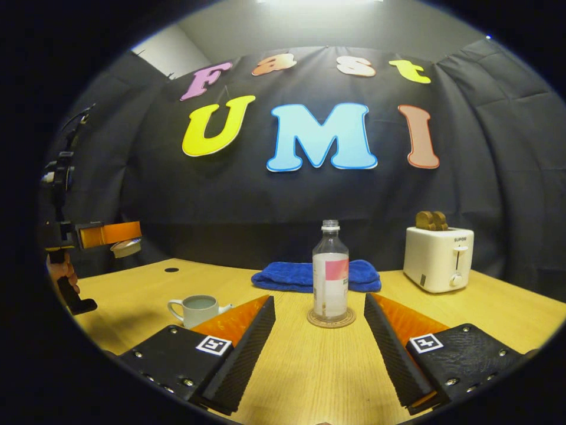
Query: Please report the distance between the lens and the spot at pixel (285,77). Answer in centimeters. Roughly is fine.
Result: 63 cm
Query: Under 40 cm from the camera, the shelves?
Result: I'd need a view that shows the shelves, and this one doesn't.
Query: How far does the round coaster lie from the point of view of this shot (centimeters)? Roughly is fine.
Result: 25 cm
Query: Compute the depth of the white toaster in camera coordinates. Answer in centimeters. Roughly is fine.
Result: 27 cm
